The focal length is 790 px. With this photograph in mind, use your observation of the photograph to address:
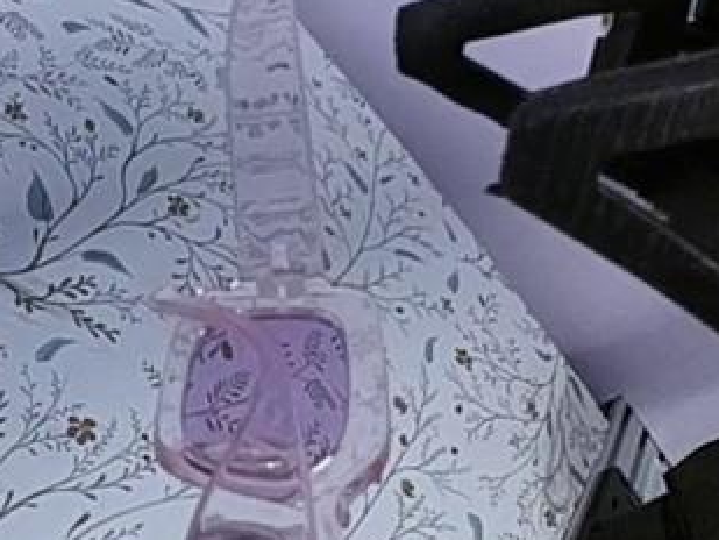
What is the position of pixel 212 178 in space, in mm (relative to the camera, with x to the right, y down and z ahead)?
(-89, -56, 476)

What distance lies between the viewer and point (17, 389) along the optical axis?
30.0 cm

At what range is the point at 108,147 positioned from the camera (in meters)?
0.424

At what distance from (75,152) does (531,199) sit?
339mm

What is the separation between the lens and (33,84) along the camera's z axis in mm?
409

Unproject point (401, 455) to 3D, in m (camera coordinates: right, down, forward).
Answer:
(0.025, 0.106, 0.450)

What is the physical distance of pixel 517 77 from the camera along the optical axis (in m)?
0.674

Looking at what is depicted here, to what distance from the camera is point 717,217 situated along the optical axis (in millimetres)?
134

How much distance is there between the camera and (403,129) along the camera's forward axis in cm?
71.9

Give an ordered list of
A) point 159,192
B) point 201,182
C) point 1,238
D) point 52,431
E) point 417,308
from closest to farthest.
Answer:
point 52,431 → point 1,238 → point 159,192 → point 201,182 → point 417,308

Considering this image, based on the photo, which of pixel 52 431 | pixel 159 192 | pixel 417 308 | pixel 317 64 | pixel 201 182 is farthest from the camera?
pixel 317 64

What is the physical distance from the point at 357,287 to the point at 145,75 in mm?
195

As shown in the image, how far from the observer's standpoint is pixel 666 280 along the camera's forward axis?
4.92 inches

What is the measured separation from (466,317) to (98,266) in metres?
0.309

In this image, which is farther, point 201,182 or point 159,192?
point 201,182

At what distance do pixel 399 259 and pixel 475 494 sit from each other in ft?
0.592

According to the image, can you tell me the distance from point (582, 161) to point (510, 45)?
1.942 ft

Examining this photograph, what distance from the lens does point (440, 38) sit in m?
0.166

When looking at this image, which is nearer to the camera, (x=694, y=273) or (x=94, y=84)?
(x=694, y=273)

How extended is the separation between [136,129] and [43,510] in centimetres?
24.8

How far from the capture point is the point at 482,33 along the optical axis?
0.167 metres

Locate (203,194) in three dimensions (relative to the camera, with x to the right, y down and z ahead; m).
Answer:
(-0.092, -0.045, 0.460)

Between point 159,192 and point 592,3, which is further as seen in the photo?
point 159,192
